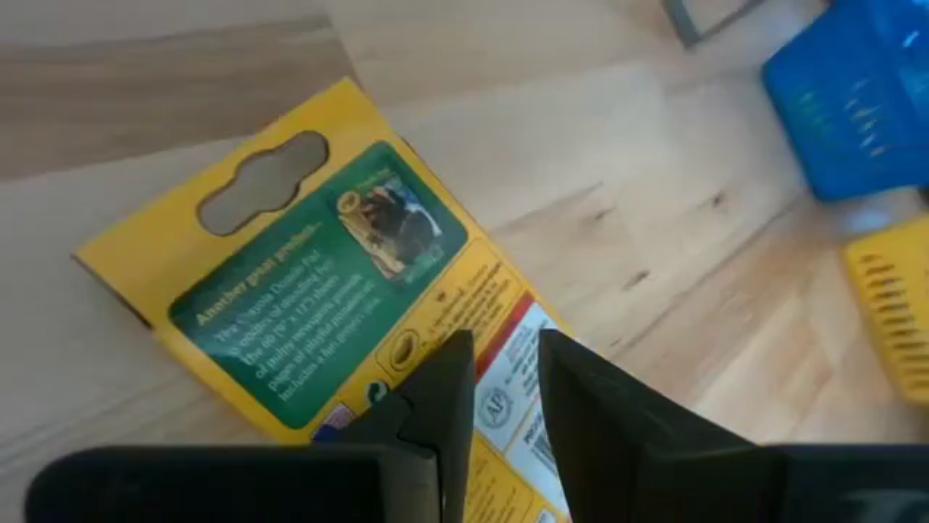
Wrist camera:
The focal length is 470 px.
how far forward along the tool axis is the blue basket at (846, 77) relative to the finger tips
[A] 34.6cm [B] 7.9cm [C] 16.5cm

[C]

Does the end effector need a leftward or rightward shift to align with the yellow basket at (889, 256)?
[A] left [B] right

[B]

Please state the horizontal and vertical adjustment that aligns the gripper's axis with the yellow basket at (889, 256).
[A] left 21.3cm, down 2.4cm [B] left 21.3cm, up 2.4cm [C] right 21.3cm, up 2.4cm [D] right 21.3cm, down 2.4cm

[D]

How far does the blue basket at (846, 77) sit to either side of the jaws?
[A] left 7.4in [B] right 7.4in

[B]

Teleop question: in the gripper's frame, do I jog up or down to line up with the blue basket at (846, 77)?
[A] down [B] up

[B]

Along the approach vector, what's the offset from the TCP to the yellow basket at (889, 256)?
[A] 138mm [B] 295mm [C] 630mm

[A]

